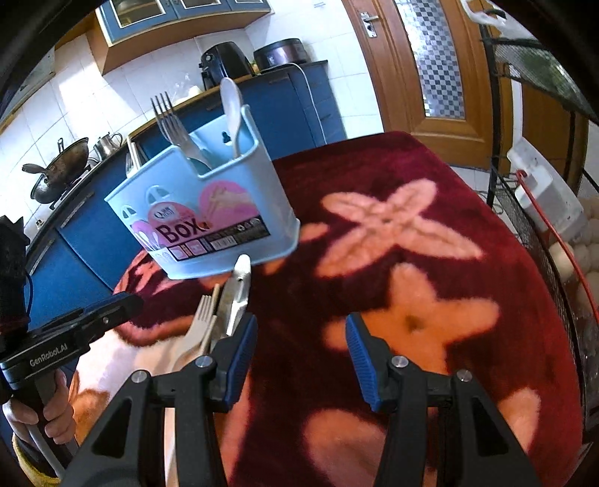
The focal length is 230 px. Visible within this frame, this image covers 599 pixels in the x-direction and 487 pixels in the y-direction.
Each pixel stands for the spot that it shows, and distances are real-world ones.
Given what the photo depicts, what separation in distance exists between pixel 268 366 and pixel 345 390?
5.3 cm

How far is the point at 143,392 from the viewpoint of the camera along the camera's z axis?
0.182 ft

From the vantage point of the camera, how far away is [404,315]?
130mm

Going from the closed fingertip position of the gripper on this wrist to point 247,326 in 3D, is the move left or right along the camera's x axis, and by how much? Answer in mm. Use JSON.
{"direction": "left", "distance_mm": 26}

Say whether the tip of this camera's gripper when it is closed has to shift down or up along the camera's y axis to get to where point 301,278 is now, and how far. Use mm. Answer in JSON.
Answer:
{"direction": "up", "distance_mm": 21}

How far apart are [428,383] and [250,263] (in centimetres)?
19.5

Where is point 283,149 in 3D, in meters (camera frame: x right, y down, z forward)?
(-0.084, -0.547, 1.040)

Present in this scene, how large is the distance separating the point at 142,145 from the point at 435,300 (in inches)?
32.61

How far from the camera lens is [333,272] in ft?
0.60

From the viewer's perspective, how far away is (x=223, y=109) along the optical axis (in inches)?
28.58

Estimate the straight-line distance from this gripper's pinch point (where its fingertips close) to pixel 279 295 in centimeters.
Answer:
5.8

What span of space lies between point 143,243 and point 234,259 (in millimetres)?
121

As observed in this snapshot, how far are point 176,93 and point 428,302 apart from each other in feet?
4.14

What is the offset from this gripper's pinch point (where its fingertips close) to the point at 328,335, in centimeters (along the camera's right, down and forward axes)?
(1.7, 1.2, 1.3)

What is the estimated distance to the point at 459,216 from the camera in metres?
0.18

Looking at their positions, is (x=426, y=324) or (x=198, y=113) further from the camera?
(x=198, y=113)

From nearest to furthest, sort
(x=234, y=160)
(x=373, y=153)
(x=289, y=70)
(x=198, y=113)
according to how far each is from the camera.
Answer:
1. (x=234, y=160)
2. (x=373, y=153)
3. (x=198, y=113)
4. (x=289, y=70)

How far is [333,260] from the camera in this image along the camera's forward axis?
195 millimetres

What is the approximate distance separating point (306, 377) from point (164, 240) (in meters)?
0.20

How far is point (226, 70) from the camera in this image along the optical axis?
0.80 metres

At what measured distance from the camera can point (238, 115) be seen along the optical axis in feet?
0.54

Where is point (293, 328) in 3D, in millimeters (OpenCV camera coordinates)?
(-5, 48, 155)

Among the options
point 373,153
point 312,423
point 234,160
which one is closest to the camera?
point 312,423

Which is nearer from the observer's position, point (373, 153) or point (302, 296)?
point (302, 296)

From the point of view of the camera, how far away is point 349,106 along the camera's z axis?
1.26 m

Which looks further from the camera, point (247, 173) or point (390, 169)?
point (390, 169)

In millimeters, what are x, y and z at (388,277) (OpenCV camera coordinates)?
(64, 13, 158)
